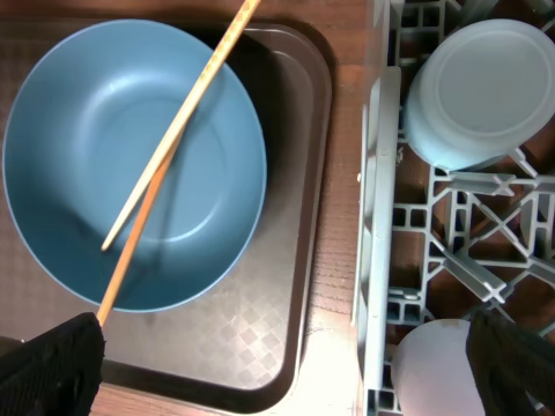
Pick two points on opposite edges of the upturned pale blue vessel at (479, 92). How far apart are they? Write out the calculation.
True span ≈ 5.5 cm
Edge pixels: (436, 49), (526, 139)
Span in pixels = √((526 − 436)² + (139 − 49)²) = 127 px
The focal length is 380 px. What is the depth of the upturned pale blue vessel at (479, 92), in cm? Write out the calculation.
Distance = focal length × true span / span in pixels = 380 × 5.5 / 127 = 16.5 cm
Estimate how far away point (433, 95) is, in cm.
16.8
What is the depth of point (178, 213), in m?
0.30
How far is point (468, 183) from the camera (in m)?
0.25
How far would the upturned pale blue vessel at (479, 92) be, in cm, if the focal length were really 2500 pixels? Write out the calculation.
Distance = focal length × true span / span in pixels = 2500 × 5.5 / 127 = 108.3 cm
